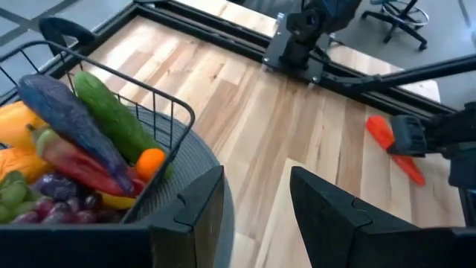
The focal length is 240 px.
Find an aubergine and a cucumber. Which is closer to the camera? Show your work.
Aubergine: at (63, 115), depth ≈ 24.6 cm
Cucumber: at (115, 119), depth ≈ 28.3 cm
Compare the depths: 24.6 < 28.3
Closer: aubergine
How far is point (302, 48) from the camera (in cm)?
47.5
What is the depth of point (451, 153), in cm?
34.6
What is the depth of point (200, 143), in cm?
39.0
